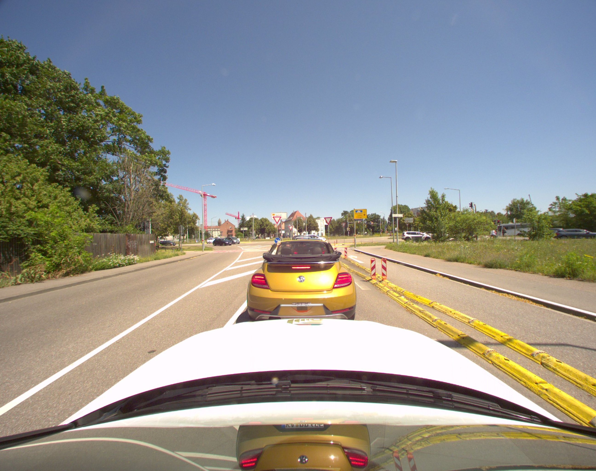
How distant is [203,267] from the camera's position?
40.3ft

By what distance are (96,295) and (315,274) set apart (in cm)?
710

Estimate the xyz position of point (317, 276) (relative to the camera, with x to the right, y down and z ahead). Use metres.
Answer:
(0.23, 0.64, 3.43)

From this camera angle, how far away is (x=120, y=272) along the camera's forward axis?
35.9ft

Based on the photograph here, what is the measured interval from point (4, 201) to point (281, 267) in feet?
50.0

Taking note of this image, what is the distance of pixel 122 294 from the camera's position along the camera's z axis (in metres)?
6.63

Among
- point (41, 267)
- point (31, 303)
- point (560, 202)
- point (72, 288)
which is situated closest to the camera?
point (31, 303)

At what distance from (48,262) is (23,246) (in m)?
1.09

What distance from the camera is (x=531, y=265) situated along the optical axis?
24.6 feet

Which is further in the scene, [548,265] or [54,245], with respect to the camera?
[54,245]

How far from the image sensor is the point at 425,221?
2407 cm

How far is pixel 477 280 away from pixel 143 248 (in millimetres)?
20196

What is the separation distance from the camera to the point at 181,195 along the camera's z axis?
3660 cm

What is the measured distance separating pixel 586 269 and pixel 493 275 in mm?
2088

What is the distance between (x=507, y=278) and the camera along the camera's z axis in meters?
6.62

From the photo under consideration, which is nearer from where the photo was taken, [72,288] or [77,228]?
[72,288]

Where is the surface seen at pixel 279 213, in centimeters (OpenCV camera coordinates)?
(-259, -241, 2568)

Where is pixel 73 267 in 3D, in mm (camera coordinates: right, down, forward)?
(-10049, 1440, 9795)

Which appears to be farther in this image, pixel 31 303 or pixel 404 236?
pixel 404 236

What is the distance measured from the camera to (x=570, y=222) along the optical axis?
4686cm

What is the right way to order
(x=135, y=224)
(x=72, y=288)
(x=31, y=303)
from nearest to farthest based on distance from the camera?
(x=31, y=303) → (x=72, y=288) → (x=135, y=224)

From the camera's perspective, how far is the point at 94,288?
7821 millimetres

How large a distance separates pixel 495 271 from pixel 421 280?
2848 mm
